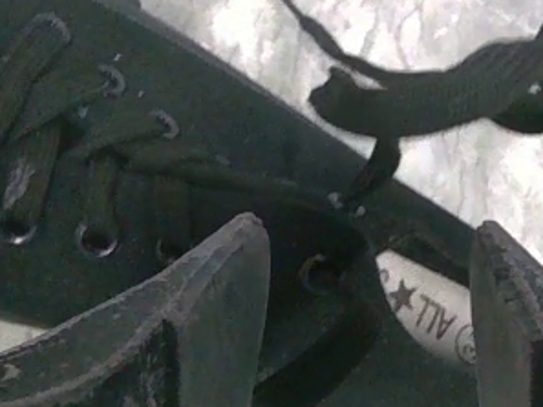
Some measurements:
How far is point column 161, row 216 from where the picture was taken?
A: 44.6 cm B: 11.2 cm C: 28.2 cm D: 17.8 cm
D

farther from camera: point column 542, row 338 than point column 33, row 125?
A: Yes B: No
B

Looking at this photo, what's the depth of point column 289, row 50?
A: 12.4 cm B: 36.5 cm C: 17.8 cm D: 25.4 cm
D

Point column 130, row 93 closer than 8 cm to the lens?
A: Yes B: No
B

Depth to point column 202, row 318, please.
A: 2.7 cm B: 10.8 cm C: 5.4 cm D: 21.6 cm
B

